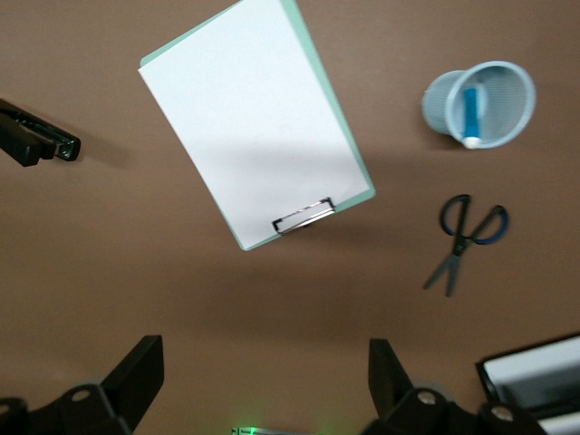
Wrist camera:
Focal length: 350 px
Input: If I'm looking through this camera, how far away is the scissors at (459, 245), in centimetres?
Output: 52.4 centimetres
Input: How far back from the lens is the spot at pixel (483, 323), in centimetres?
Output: 56.5 centimetres
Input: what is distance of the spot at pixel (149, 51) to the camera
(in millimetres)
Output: 473 millimetres
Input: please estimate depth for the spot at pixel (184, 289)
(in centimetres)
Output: 58.5 centimetres
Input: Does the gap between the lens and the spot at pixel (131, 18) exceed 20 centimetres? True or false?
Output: true
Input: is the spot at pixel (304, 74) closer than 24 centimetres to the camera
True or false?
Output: false
